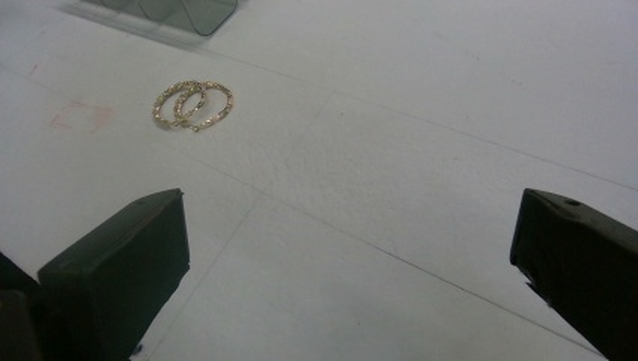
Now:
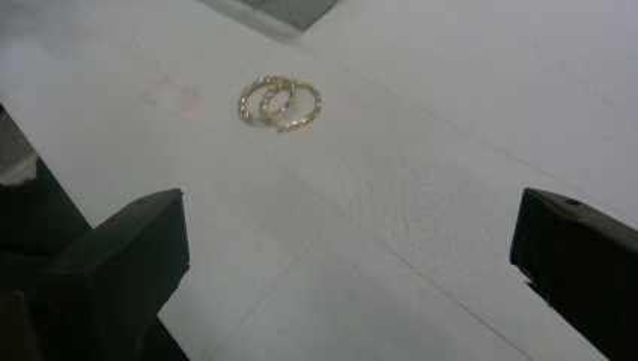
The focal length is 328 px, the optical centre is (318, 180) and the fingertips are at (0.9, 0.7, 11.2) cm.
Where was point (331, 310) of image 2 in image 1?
[265, 280]
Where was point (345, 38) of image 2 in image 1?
[248, 38]
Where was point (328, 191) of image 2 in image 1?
[249, 175]
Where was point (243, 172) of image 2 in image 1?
[164, 174]
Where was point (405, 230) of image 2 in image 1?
[323, 196]
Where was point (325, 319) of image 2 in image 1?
[261, 290]
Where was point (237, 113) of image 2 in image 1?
[152, 121]
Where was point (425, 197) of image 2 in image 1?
[336, 164]
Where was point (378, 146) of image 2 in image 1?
[289, 127]
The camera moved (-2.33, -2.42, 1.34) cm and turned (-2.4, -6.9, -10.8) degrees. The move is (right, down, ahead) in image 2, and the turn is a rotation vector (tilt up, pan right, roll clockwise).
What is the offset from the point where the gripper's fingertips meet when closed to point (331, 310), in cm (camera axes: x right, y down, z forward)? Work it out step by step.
Same point in image 1: (265, 280)
Lens distortion: small
Corrected for the turn = (265, 280) rotated by (2.4, 6.9, 10.8) degrees = (289, 256)
Disparity in y = 256 − 310 = -54 px
Pixels from centre = 256 − 180 = 76 px
Depth = (focal length × move down − pixels from centre × move ahead) / disparity = (328 × (-2.42) − 76 × 1.34) / (-54) = (-793.76 − 101.84) / (-54) = -895.6 / (-54) = 16.6 cm
Right of the camera = (x − centre x) × depth / focal length = (331 − 318) × 16.6 / 328 = 0.7 cm
Down from the camera = (y − centre y) × depth / focal length = (310 − 180) × 16.6 / 328 = 6.6 cm
Offset = (right, down, depth) − fingertips = (0.7, 6.6, 16.6) − (0.9, 0.7, 11.2) = (-0.2, 5.9, 5.4) cm
Would closing now pinch that exact spot? no
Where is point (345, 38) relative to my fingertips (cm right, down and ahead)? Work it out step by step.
Same point in image 1: (248, 38)
Lens distortion: small
Corrected for the turn = (248, 38) rotated by (2.4, 6.9, 10.8) degrees = (316, 16)
Disparity in x = 316 − 345 = -29 px
Pixels from centre = 316 − 318 = -2 px
Depth = (focal length × move right − pixels from centre × move ahead) / disparity = (328 × (-2.33) − (-2) × 1.34) / (-29) = (-764.24 − (-2.68)) / (-29) = -761.56 / (-29) = 26.3 cm
Right of the camera = (x − centre x) × depth / focal length = (345 − 318) × 26.3 / 328 = 2.2 cm
Down from the camera = (y − centre y) × depth / focal length = (38 − 180) × 26.3 / 328 = -11.4 cm
Offset = (right, down, depth) − fingertips = (2.2, -11.4, 26.3) − (0.9, 0.7, 11.2) = (1.3, -12.1, 15.1) cm
Would closing now pinch that exact spot? no
